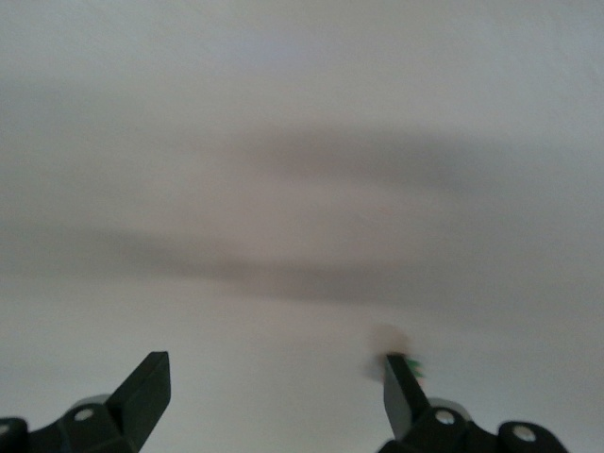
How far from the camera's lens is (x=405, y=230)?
257 mm

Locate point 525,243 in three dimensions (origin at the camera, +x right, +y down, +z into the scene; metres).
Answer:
(0.162, 0.012, 0.266)

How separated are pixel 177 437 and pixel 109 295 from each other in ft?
0.499

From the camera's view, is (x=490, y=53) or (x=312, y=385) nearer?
(x=490, y=53)

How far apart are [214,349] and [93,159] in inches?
6.47

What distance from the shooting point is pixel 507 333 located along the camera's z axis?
298 millimetres

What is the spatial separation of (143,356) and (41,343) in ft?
0.252

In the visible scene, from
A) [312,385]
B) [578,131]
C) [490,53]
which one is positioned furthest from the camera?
[312,385]

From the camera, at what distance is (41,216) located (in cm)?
23.9

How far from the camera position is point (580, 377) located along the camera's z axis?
1.053 ft

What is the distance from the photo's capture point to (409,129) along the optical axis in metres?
0.231

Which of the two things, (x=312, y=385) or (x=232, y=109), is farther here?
(x=312, y=385)

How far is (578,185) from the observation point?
0.823 ft

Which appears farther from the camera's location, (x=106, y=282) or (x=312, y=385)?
(x=312, y=385)

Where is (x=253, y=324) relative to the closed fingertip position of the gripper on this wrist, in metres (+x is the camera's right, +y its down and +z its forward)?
(-0.028, 0.014, 0.117)

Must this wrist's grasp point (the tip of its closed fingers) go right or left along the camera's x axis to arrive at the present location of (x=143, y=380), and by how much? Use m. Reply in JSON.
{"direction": "left", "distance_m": 0.045}

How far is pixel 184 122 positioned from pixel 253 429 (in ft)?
0.877

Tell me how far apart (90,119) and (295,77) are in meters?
0.126

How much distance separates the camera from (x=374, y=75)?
21.7 cm

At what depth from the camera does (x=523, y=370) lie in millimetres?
314

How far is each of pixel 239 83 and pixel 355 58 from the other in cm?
7.0

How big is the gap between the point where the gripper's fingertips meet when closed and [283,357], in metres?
0.139

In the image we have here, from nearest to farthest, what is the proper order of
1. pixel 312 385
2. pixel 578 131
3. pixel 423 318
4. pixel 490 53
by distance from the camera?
pixel 490 53 → pixel 578 131 → pixel 423 318 → pixel 312 385

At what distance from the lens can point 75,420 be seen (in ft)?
0.331

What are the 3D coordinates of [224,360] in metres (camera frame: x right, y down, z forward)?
(-0.065, 0.107, 0.293)

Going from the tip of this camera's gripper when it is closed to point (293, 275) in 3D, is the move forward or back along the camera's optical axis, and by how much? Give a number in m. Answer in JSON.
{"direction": "forward", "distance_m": 0.103}

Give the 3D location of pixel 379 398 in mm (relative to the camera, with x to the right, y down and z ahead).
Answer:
(66, 150, 318)
